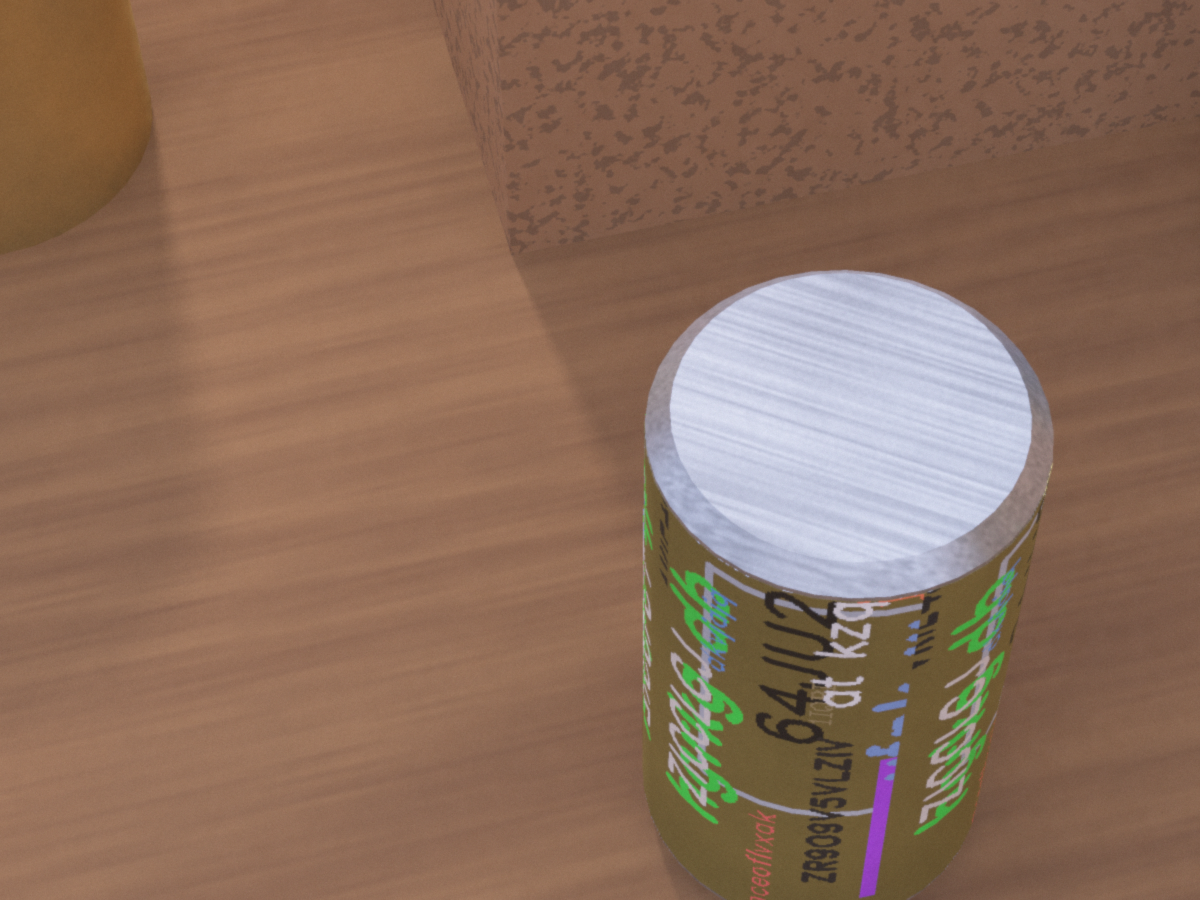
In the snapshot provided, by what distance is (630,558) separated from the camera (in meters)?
0.55

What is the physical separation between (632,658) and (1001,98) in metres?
0.16

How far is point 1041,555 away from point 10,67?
24.3 centimetres

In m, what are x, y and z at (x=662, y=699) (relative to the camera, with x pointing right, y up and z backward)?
(0.011, -0.044, -0.465)

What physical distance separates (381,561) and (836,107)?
0.15 meters

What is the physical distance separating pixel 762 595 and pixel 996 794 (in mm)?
127

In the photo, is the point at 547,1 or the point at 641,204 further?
the point at 641,204

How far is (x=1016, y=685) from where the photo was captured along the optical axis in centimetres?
53.1

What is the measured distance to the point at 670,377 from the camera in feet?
1.39

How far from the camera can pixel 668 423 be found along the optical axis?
1.374 ft

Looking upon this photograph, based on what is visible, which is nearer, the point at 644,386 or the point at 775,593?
the point at 775,593

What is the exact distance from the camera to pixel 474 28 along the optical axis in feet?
1.90

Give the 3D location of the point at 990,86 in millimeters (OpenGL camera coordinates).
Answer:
(89, 83, -595)

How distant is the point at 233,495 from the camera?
1.838 feet

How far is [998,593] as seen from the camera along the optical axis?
0.42 m

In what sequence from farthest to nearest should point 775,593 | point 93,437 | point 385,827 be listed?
point 93,437, point 385,827, point 775,593

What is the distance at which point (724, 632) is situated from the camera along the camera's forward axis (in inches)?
16.70
